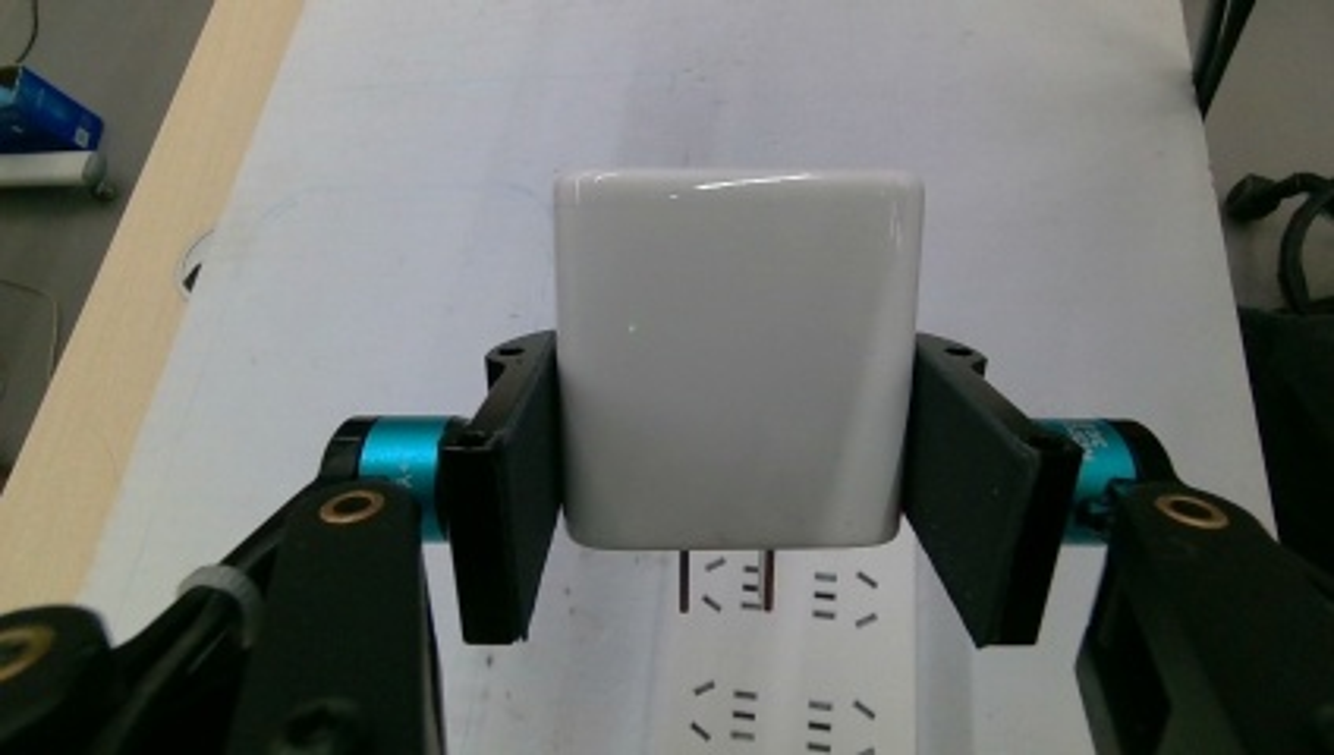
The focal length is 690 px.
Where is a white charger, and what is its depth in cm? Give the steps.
Pixel: (737, 272)
Opposite edges: (737, 171), (737, 548)
Apparent size = 548 - 171 = 377 px
Physical size ~ 5.4 cm
Distance = focal length * physical size / apparent size = 690 * 5.4 / 377 = 9.9 cm
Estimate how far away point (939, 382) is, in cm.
9.2
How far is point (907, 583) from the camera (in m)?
0.239
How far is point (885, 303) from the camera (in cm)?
9.4
